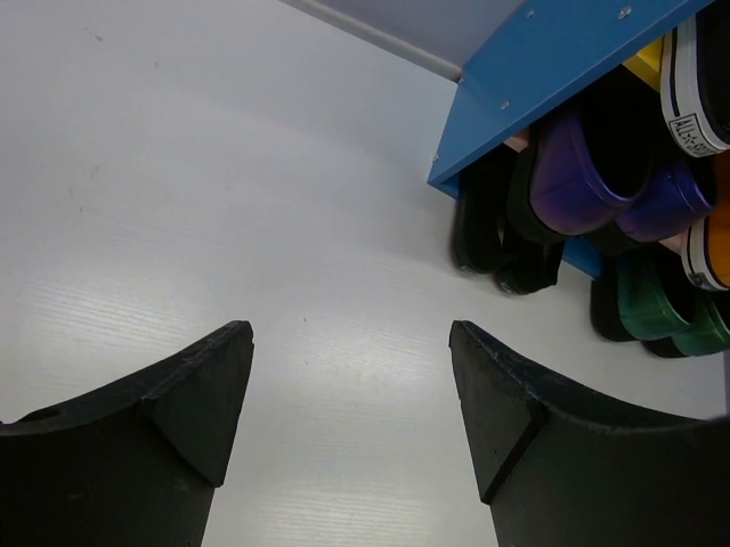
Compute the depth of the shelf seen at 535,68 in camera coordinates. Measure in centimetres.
Around 40.7 centimetres.
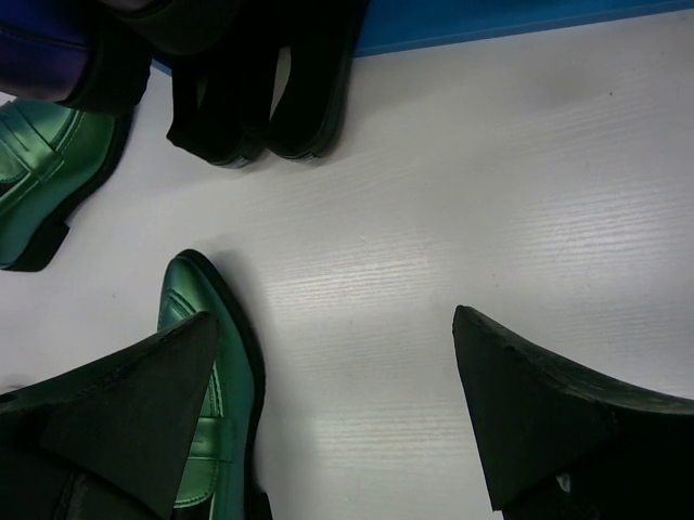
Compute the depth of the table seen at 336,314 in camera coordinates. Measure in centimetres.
Around 35.2 centimetres.
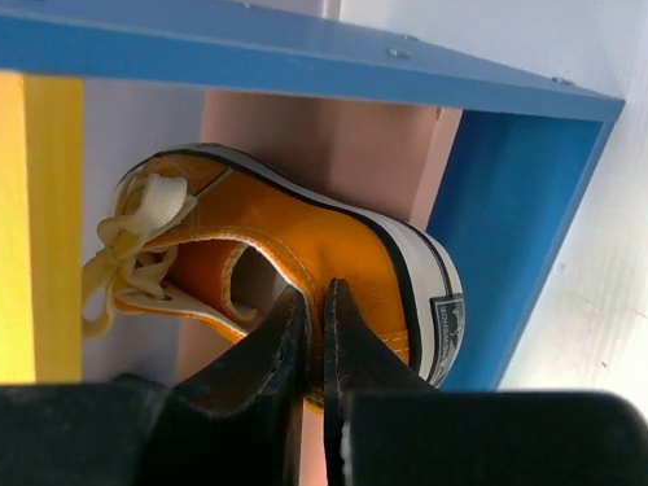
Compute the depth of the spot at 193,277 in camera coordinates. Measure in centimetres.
Around 17.9 centimetres.
